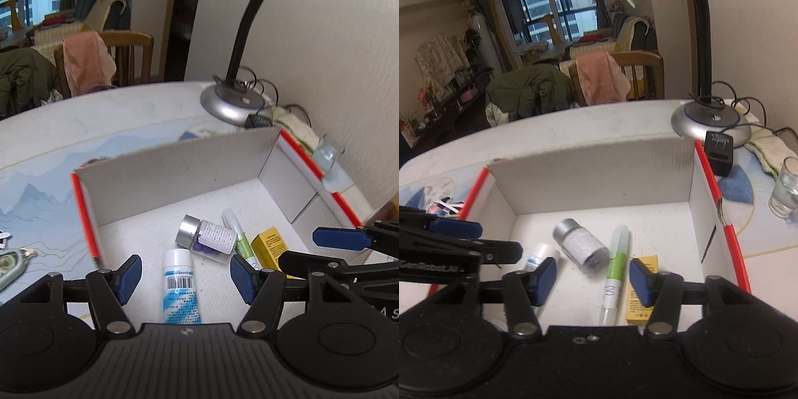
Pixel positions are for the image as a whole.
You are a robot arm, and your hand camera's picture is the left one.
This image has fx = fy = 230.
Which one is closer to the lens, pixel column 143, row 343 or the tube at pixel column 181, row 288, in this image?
Pixel column 143, row 343.
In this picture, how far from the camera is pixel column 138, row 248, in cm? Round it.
Approximately 27 cm.
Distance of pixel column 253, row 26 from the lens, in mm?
Approximately 601 mm.
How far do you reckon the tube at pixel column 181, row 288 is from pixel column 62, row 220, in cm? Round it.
Approximately 19 cm.
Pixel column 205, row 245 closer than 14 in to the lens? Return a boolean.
True
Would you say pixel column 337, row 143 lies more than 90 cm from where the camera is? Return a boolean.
False
